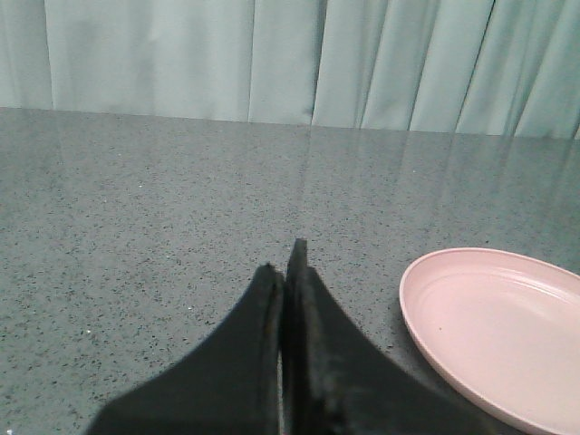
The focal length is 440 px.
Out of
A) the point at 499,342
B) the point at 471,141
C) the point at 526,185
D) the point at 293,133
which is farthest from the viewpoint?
the point at 471,141

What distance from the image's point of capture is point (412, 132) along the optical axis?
0.839 m

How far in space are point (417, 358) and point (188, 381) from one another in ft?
0.970

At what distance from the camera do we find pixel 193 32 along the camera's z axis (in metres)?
0.719

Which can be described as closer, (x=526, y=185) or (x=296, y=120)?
(x=526, y=185)

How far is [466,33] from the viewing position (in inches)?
30.90

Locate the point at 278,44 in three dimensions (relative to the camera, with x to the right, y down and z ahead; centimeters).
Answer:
(-2.0, -25.5, 74.5)

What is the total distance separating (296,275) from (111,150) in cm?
56.2

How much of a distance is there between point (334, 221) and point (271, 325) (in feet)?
1.335

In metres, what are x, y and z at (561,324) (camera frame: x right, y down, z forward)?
(0.224, 0.105, 0.370)

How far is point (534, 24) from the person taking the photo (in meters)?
0.793

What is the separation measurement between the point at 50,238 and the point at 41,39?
0.424m

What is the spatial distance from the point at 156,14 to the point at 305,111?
0.291 meters

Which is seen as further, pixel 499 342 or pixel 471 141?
pixel 471 141

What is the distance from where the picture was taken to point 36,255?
0.390 m

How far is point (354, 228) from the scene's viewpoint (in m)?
0.488

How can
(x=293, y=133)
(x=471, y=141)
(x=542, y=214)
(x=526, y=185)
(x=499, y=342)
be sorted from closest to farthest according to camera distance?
1. (x=499, y=342)
2. (x=542, y=214)
3. (x=526, y=185)
4. (x=293, y=133)
5. (x=471, y=141)

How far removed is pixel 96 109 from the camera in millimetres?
751

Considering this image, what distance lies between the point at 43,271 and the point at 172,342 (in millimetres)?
139

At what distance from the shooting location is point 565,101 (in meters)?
0.871

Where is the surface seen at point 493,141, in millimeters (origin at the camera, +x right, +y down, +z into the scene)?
(379, -104, 836)

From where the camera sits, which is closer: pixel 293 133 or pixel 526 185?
pixel 526 185

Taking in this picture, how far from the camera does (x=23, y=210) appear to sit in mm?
452
